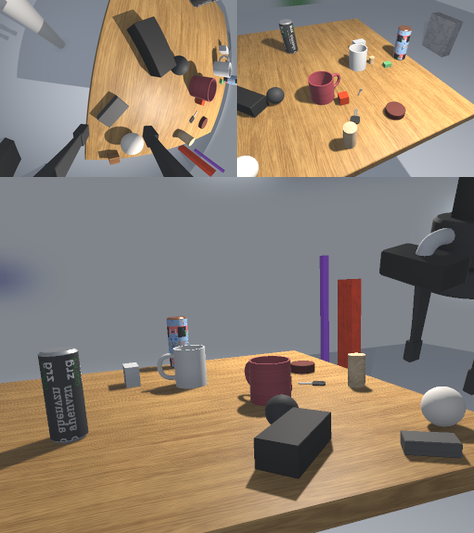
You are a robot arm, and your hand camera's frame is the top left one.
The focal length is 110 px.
### Ranking the cube seen at (113, 157) and the cylinder seen at (186, 137) by distance from the camera, which comes out farther?
a: the cylinder
b: the cube
a

### Is the box seen at (152, 46) nearer the camera than the mug seen at (202, 87), or is it the reverse?
a: the mug
b: the box
b

### Going by depth from the camera, is the ball seen at (132, 144) the nearer one relative to the surface at (55, 68)?
a: No
b: Yes
b

### Report the depth value at the block seen at (112, 111).
a: 8.2 in
b: 4.8 in
a

